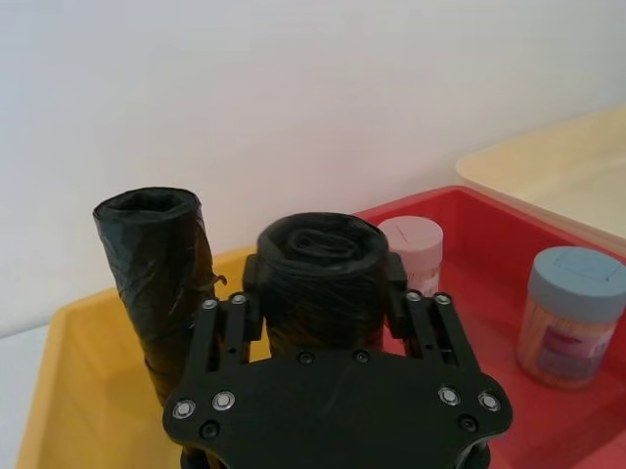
In this image, the depth of the spot at pixel column 431, row 179 is roughly 507 mm.
Given the spot at pixel column 53, row 168 and the roll near column 323, row 269, the farther one from the lens is the spot at pixel column 53, row 168.
The straight-line distance between the spot at pixel column 160, row 52 and the roll near column 323, row 269 is 260 mm.
Between the spot at pixel column 224, row 35 and the spot at pixel column 320, row 138, the one that comes first in depth is the spot at pixel column 224, row 35.
The range from the camera to the spot at pixel column 222, row 20 is 320 mm.
